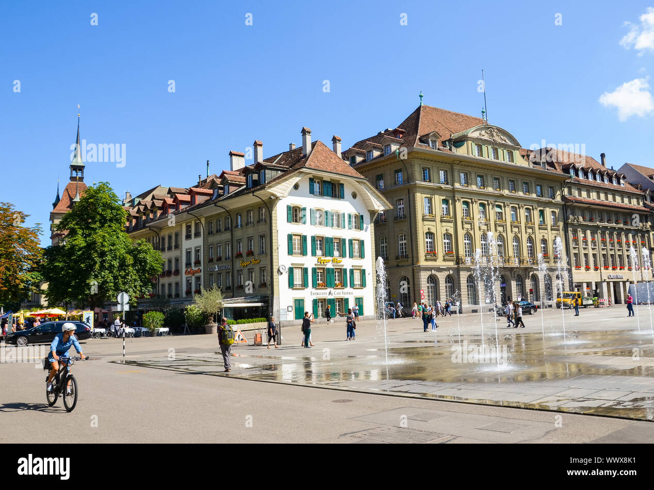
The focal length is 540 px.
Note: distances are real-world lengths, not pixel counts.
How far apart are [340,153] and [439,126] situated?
1436 centimetres

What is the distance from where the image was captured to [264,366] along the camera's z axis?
737 inches

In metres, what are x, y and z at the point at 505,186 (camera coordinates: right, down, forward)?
(21.52, -7.02, 65.38)

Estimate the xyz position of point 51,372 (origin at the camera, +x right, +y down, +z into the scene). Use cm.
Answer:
(-542, 252, 1070)

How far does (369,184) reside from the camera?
2020 inches

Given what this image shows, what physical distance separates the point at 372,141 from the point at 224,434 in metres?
59.5

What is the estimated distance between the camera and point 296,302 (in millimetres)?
46156

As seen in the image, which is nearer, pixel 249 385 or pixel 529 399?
pixel 529 399

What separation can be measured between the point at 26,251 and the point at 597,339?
3815 centimetres

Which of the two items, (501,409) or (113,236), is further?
(113,236)

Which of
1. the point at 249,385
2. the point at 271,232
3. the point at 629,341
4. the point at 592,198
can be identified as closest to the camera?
the point at 249,385

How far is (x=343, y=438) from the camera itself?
7.50 meters

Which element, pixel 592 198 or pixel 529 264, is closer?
pixel 529 264

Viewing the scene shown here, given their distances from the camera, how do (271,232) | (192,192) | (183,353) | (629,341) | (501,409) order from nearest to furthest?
1. (501,409)
2. (629,341)
3. (183,353)
4. (271,232)
5. (192,192)

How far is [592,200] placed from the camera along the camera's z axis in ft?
253

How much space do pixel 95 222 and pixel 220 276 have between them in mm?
12318

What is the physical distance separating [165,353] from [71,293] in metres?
23.3

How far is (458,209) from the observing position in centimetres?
6019

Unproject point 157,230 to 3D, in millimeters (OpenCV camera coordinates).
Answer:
(-20052, -1773, 64249)

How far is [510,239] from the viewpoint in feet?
213

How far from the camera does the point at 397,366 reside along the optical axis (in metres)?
16.3

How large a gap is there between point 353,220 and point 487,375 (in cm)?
3842

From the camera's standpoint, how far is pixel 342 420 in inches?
347
